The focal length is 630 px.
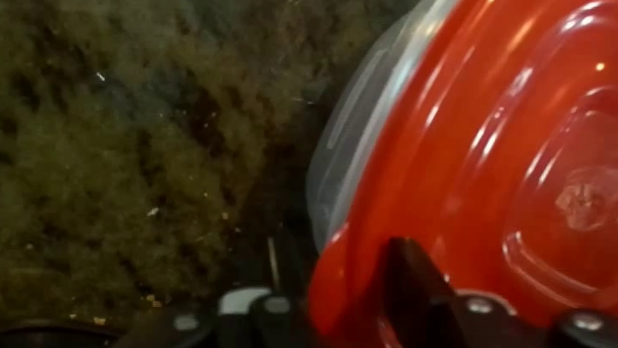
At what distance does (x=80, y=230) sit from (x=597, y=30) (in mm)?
173

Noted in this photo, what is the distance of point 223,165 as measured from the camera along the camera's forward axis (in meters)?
0.237

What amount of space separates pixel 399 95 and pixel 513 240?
61mm

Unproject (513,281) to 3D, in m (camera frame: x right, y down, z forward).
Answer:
(0.059, 0.032, 0.192)

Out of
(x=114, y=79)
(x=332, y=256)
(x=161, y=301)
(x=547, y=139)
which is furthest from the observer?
(x=161, y=301)

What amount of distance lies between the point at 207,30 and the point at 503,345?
0.510ft

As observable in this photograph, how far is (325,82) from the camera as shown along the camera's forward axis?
0.250m

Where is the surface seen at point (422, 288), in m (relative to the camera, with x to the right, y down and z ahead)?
(0.025, 0.026, 0.144)

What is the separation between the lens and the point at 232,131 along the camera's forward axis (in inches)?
9.30

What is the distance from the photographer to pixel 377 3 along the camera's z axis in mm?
253

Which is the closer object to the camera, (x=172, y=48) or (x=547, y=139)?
(x=547, y=139)

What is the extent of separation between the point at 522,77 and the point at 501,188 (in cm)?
3.1

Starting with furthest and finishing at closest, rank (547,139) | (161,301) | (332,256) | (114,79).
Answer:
(161,301) > (114,79) > (547,139) > (332,256)

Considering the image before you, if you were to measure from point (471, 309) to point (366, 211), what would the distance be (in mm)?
39

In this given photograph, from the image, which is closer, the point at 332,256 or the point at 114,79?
the point at 332,256

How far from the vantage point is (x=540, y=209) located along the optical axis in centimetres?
19.3

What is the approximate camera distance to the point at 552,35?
18.1cm

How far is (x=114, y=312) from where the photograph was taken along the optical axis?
0.747ft

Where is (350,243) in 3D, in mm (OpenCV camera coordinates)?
(10, 18, 160)

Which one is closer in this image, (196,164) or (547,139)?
(547,139)

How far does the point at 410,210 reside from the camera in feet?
0.545

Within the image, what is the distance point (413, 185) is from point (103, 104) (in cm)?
11.2

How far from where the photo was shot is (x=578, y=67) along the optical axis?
18.7cm
